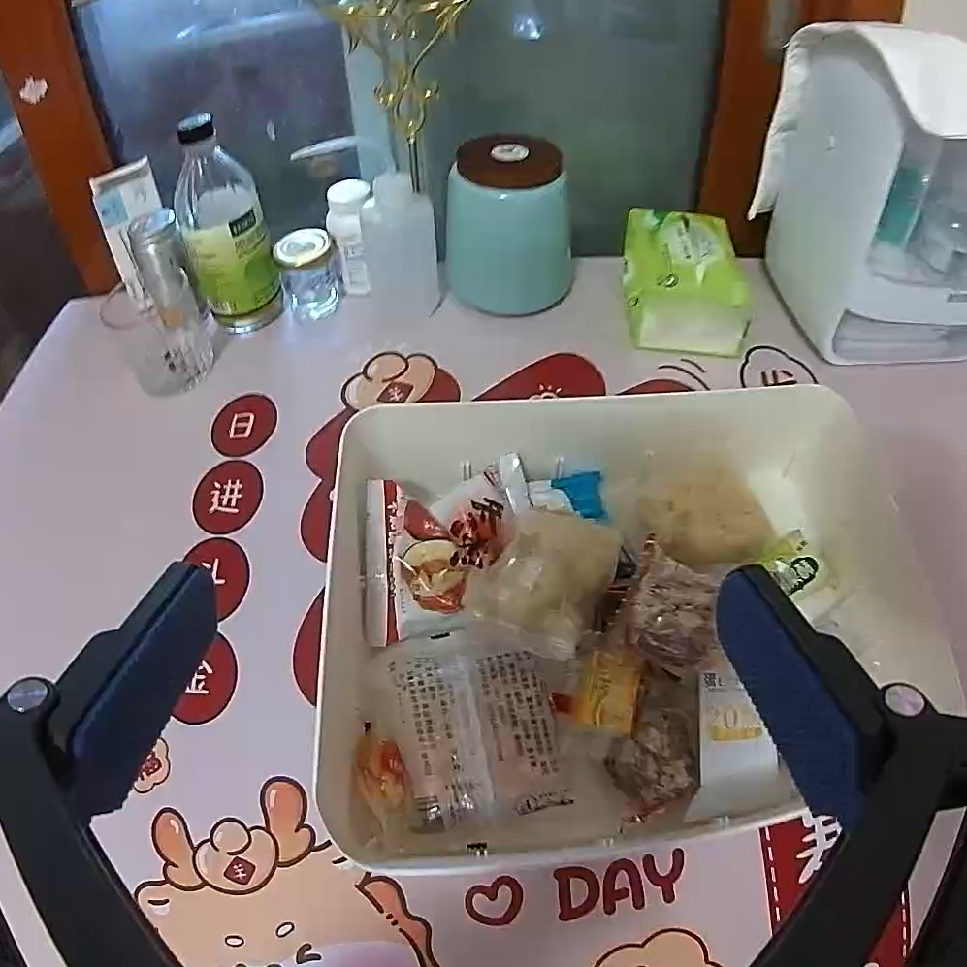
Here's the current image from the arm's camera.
[request] To stop the teal canister from being pushed sideways into the green tissue pack, which side of the teal canister should a stopper go on, right or left, as the camera sees it?
[reply] right
[request] Slicing the image top to bottom at a point between the green tissue pack and the teal canister, would the teal canister be in the left or right half?
[reply] left
